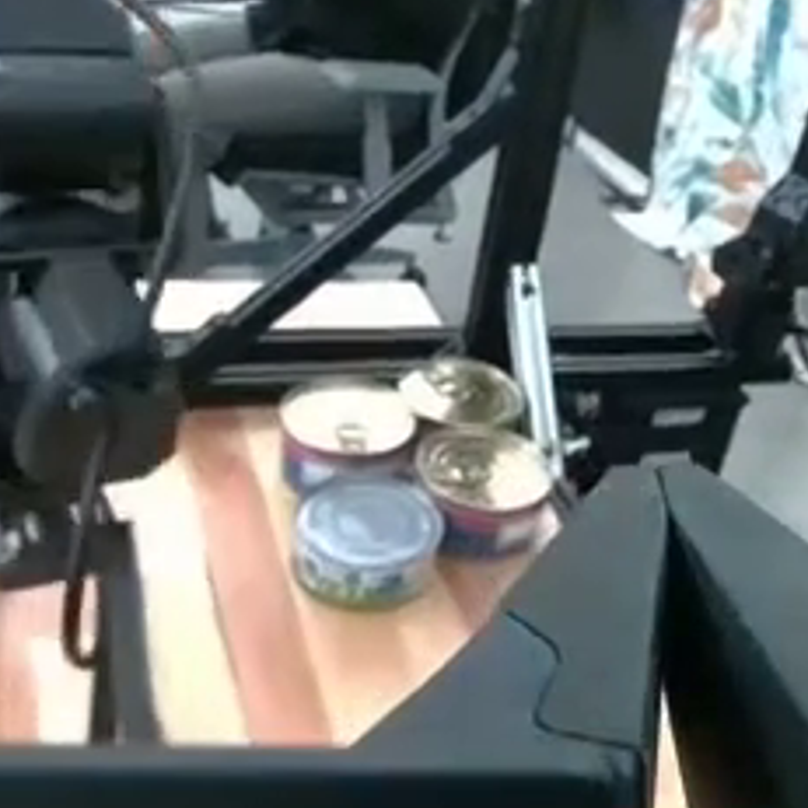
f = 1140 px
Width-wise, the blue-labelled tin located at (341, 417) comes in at 3.1 in.
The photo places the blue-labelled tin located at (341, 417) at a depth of 28.3 in.
